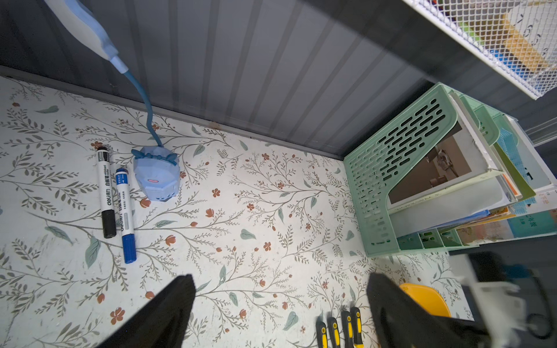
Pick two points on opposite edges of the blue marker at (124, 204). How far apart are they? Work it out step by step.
Real size: about 14.1 cm
Endpoints: (121, 168), (130, 262)
Size in pixels = sqrt((130 - 121)^2 + (262 - 168)^2) = 94 px
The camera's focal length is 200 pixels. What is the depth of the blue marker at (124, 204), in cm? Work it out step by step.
Depth = focal length * real size / size in pixels = 200 * 14.1 / 94 = 30.0 cm
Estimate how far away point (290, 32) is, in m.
0.307
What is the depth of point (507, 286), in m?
0.221
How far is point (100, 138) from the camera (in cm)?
33.7
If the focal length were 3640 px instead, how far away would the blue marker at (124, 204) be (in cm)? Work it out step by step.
Depth = focal length * real size / size in pixels = 3640 * 14.1 / 94 = 546.0 cm
